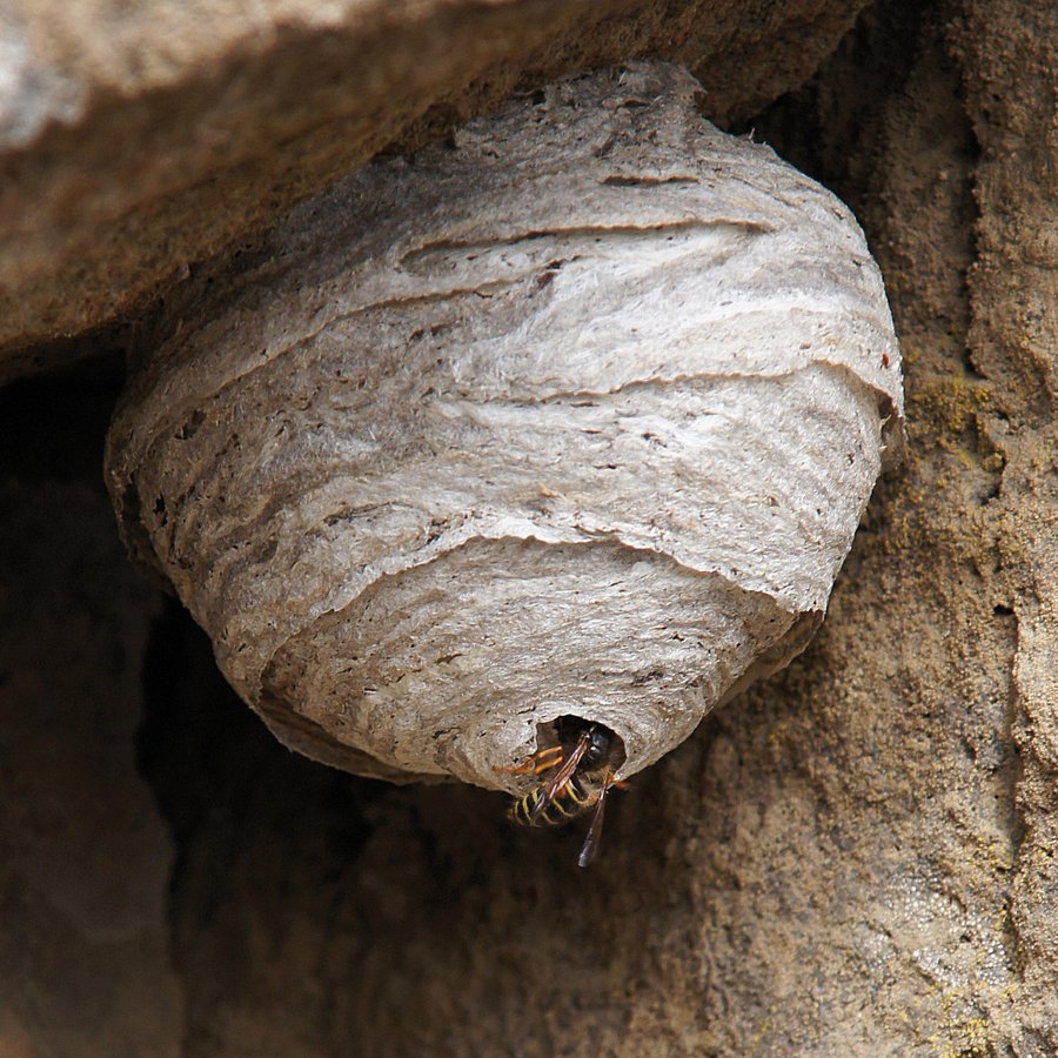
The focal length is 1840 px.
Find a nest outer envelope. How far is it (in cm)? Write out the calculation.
Location: (519, 434)
Endpoints: (183, 598), (871, 263)
Span in pixels = √((871 - 183)² + (598 - 263)²) = 765 px
Actual span ≈ 8.8 cm
Distance = focal length · actual span / span in pixels = 1840 · 8.8 / 765 = 21.2 cm
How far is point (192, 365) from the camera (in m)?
0.215
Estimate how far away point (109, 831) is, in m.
0.297
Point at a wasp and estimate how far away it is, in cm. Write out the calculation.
Location: (569, 781)
Endpoints: (554, 825), (589, 722)
Span in pixels = √((589 - 554)² + (825 - 722)²) = 109 px
Actual span ≈ 1.4 cm
Distance = focal length · actual span / span in pixels = 1840 · 1.4 / 109 = 23.6 cm
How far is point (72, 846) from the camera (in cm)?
29.1
